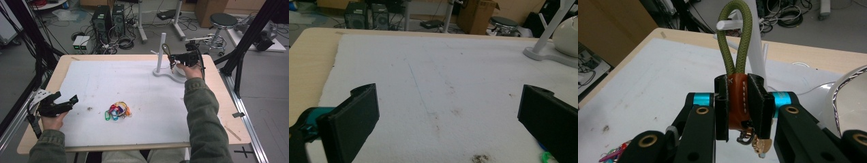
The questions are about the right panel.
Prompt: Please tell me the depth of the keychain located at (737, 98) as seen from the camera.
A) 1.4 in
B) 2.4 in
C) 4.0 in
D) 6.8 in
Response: C

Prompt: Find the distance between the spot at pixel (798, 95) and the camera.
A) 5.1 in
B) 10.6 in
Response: B

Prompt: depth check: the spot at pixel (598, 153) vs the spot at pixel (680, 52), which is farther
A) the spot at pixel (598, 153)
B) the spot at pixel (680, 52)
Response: B

